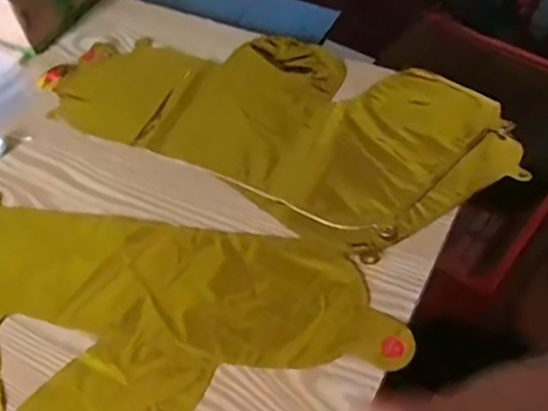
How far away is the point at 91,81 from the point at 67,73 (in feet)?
0.12

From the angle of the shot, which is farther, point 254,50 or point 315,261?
point 254,50

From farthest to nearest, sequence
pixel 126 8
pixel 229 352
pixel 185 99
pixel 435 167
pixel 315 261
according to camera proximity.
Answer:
pixel 126 8
pixel 185 99
pixel 435 167
pixel 315 261
pixel 229 352

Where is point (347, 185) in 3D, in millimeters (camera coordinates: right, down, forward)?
(61, -17, 485)

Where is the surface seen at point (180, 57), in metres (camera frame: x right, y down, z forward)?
(-0.098, -0.154, 0.610)

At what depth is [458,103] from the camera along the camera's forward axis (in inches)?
21.42

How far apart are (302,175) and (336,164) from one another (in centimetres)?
3.1

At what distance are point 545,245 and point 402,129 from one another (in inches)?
16.26

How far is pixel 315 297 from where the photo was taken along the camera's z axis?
43.0cm

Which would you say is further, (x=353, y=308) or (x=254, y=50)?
(x=254, y=50)

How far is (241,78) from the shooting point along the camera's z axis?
1.909 feet

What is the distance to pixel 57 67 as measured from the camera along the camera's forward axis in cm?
62.9

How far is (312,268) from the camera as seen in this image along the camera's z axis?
446 mm

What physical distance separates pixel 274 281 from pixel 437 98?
24.2 centimetres

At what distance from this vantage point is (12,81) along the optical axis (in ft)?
2.05

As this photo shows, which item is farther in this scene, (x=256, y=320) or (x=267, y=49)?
(x=267, y=49)

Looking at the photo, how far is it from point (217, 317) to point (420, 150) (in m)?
0.23

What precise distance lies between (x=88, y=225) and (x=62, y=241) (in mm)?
24

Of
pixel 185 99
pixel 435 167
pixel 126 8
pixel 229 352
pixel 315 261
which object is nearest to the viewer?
pixel 229 352

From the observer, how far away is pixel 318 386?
38.8 cm

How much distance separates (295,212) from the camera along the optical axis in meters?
0.48

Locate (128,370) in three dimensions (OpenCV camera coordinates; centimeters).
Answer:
(-10.1, 11.5, 40.6)

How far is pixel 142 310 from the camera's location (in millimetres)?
434
